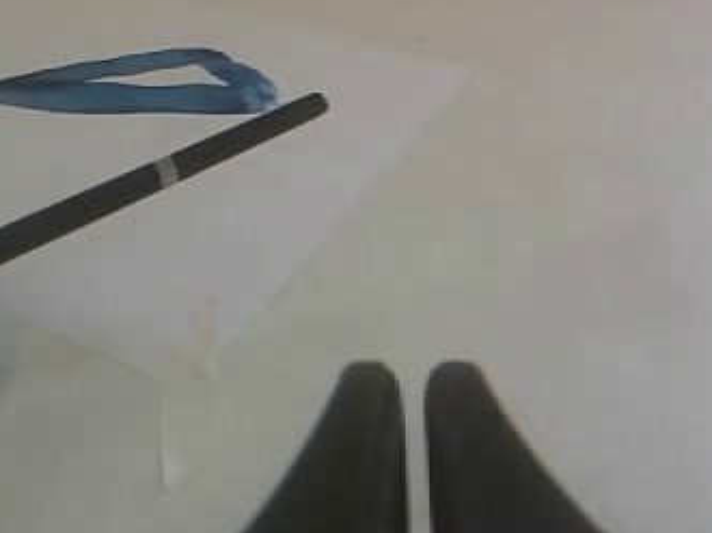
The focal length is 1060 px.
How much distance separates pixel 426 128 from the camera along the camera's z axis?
17.39 inches

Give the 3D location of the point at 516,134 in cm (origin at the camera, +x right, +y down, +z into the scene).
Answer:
(6.7, -5.4, 43.5)

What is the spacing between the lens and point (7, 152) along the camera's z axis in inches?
17.65

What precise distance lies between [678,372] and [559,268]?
0.190 ft

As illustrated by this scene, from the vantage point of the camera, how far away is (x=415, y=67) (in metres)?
0.480

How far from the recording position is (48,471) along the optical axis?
0.322m

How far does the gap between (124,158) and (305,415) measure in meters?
0.162

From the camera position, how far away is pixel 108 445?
12.89 inches

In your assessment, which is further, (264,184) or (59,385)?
(264,184)

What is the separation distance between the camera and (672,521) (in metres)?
0.294

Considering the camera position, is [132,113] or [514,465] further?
[132,113]

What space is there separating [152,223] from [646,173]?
0.627ft

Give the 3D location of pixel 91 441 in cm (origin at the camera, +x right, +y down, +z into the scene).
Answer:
(-7.9, 5.2, 32.9)

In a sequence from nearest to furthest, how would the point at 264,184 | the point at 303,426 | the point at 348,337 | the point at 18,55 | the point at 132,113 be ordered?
1. the point at 303,426
2. the point at 348,337
3. the point at 264,184
4. the point at 132,113
5. the point at 18,55

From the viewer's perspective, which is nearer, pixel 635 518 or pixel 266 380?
pixel 635 518

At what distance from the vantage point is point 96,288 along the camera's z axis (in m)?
0.380

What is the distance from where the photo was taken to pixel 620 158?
0.418 meters

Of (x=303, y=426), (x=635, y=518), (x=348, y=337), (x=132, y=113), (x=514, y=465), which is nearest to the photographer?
(x=514, y=465)

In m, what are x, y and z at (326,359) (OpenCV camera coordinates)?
(-0.009, 0.030, 0.347)

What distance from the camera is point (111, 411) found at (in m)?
0.337

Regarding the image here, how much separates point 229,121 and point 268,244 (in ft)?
0.282

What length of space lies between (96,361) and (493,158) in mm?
172

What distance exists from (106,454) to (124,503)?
0.020 metres
